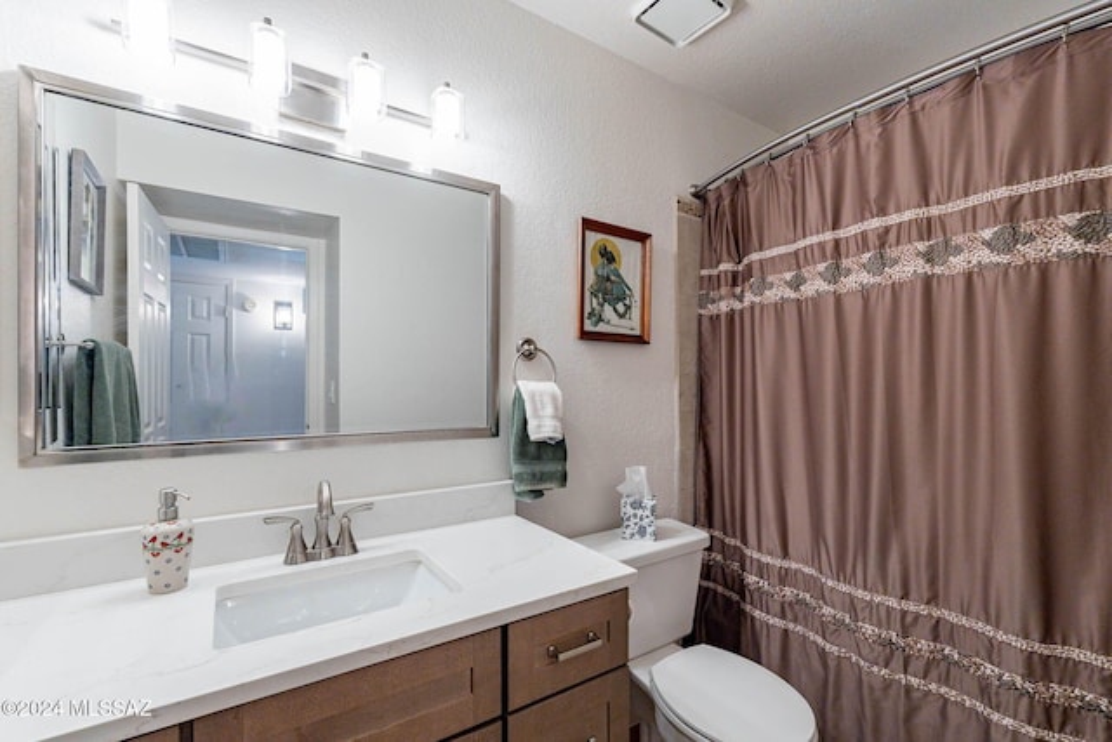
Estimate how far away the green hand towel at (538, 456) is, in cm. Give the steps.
Edge pixels: (519, 388), (518, 499)
Actual size ≈ 32.4 cm
Apparent size = √((519 − 518)² + (499 − 388)²) = 111 px
Focal length ≈ 480 px
Depth = focal length × actual size ÷ apparent size = 480 × 32.4 ÷ 111 = 140.1 cm
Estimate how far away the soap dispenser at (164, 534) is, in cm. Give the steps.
Edge pixels: (167, 487), (167, 594)
Actual size ≈ 19.9 cm
Apparent size = 594 − 487 = 107 px
Depth = focal length × actual size ÷ apparent size = 480 × 19.9 ÷ 107 = 89.3 cm
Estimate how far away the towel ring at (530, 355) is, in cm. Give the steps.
Edge pixels: (519, 340), (519, 379)
Actual size ≈ 12.4 cm
Apparent size = 379 − 340 = 39 px
Depth = focal length × actual size ÷ apparent size = 480 × 12.4 ÷ 39 = 152.6 cm
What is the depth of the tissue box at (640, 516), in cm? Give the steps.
Edge pixels: (638, 497), (638, 540)
Actual size ≈ 14.0 cm
Apparent size = 540 − 497 = 43 px
Depth = focal length × actual size ÷ apparent size = 480 × 14.0 ÷ 43 = 156.3 cm
